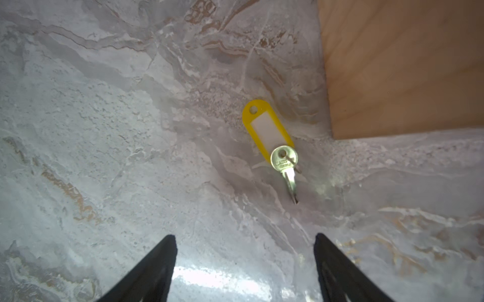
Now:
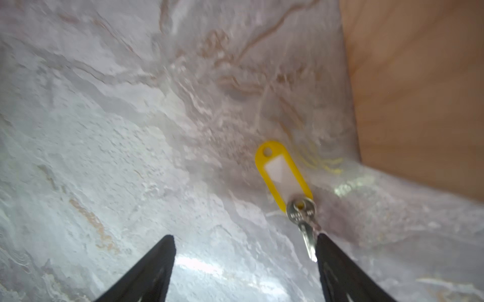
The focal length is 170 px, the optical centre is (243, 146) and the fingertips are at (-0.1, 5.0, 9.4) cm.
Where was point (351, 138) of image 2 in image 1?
[324, 93]
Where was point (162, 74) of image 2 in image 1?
[150, 39]
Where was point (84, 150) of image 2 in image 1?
[61, 118]
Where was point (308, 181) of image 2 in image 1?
[289, 133]
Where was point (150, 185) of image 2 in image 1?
[136, 149]
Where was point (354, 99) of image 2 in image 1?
[325, 59]
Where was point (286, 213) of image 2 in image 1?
[271, 163]
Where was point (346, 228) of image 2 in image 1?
[322, 172]
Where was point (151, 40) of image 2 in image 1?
[138, 6]
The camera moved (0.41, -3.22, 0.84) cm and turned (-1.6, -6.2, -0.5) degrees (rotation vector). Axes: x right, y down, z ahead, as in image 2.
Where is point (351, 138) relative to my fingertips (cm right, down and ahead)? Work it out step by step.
In image 1: (324, 93)
Lens distortion: small
With the camera's turn undone = (324, 93) rotated by (1.6, 6.2, 0.5) degrees = (349, 85)
Disparity in y = 85 - 138 = -53 px
Pixels from centre = 85 - 146 = -61 px
Depth = (focal length × move down - pixels from centre × move ahead) / disparity = (170 × (-3.22) - (-61) × 0.84) / (-53) = (-547.4 - (-51.24)) / (-53) = -496.16 / (-53) = 9.4 cm
Right of the camera = (x - centre x) × depth / focal length = (351 - 243) × 9.4 / 170 = 6.0 cm
Down from the camera = (y - centre y) × depth / focal length = (138 - 146) × 9.4 / 170 = -0.4 cm
Offset = (right, down, depth) - fingertips = (6.0, -0.4, 9.4) - (-0.1, 5.0, 9.4) = (6.1, -5.4, 0.0) cm
Would the fingertips close on that exact spot? no
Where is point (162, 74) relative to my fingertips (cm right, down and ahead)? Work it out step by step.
In image 1: (150, 39)
Lens distortion: small
With the camera's turn undone = (150, 39) rotated by (1.6, 6.2, 0.5) degrees = (172, 37)
Disparity in y = 37 - 74 = -37 px
Pixels from centre = 37 - 146 = -109 px
Depth = (focal length × move down - pixels from centre × move ahead) / disparity = (170 × (-3.22) - (-109) × 0.84) / (-37) = (-547.4 - (-91.56)) / (-37) = -455.84 / (-37) = 12.3 cm
Right of the camera ≈ -5.8 cm
Down from the camera ≈ -4.9 cm
Offset = (right, down, depth) - fingertips = (-5.8, -4.9, 12.3) - (-0.1, 5.0, 9.4) = (-5.7, -9.9, 2.9) cm
Would the fingertips close on that exact spot? no
